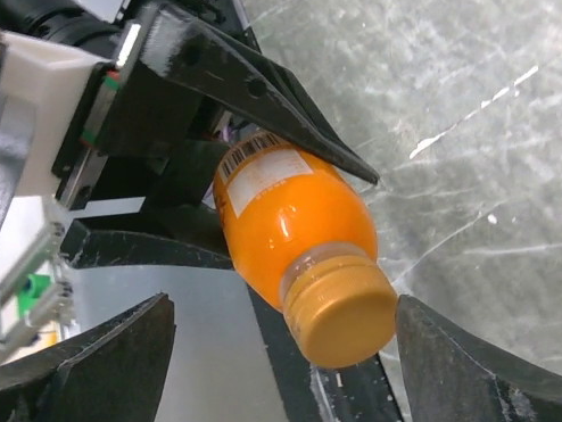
Input: left or right for the cap at pixel x=339, y=307
Use a full sentence.
Output: The lateral correction needed for the cap at pixel x=339, y=307 is to the right.
Input: How far am I from the squat orange bottle at pixel x=298, y=228, measured at the fingertips? Use a full sentence.
Output: The squat orange bottle at pixel x=298, y=228 is located 0.032 meters from the end effector's fingertips.
